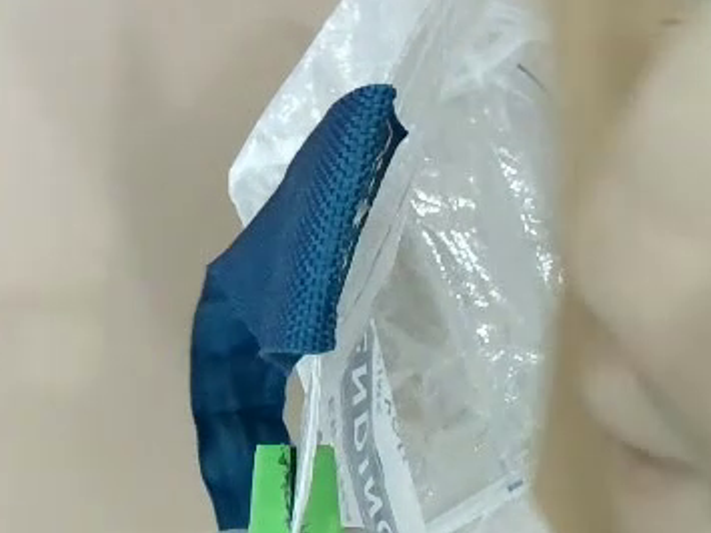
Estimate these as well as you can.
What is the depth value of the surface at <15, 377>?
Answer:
34.7 centimetres.
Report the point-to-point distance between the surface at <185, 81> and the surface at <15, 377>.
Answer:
18.6 centimetres.
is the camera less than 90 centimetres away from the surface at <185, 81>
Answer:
Yes.
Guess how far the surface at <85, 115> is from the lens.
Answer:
37.5 centimetres.
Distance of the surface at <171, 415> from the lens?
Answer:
36.5 centimetres.
